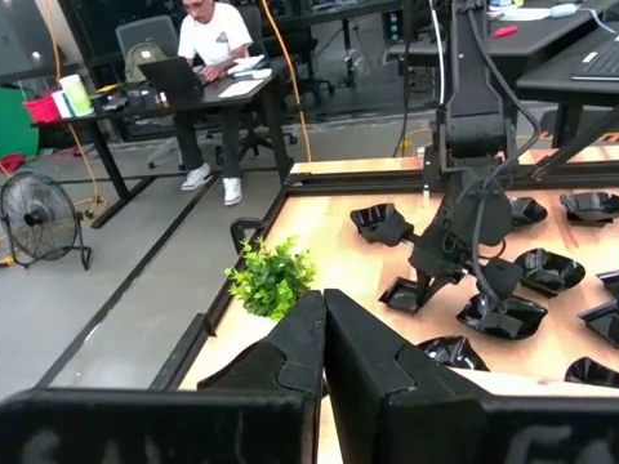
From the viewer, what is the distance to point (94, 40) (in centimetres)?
340.1

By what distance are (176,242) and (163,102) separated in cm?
75.0

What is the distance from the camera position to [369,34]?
3.562m

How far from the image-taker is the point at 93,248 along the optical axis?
2.378m

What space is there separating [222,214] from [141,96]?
81.0 cm

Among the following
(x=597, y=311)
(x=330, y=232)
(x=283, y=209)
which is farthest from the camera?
(x=283, y=209)

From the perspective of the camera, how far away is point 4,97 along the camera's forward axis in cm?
332.7

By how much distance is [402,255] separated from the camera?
29.15 inches

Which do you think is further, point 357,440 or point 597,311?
point 597,311

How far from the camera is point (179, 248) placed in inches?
88.02

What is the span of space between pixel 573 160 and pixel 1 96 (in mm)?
4095

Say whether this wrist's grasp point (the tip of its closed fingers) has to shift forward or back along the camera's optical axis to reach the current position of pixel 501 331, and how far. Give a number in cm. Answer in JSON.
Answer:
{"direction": "forward", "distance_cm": 42.6}

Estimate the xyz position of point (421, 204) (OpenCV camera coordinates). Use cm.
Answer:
(22.5, -5.6, 86.6)

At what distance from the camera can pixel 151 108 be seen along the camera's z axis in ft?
6.720

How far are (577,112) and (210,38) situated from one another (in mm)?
2006

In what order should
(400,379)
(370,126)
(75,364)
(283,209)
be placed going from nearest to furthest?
(400,379) → (283,209) → (75,364) → (370,126)

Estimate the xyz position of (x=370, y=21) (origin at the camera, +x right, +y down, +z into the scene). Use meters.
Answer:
(0.507, -1.768, 3.537)

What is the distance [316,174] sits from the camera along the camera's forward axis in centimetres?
104.1

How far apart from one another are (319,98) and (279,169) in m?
1.429

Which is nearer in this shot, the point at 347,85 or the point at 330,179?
the point at 330,179

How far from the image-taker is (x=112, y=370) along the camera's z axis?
1.558 meters

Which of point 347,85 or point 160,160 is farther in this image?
point 347,85

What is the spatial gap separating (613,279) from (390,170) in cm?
49.1

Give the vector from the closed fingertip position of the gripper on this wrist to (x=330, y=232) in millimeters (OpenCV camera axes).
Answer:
(37, -19, 728)

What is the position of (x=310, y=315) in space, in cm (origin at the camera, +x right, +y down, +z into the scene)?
(0.0, 1.7, 8.7)

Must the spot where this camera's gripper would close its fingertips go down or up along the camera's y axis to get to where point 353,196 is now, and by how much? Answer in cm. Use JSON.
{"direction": "up", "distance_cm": 9.9}

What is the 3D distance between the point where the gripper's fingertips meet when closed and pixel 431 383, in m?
0.051
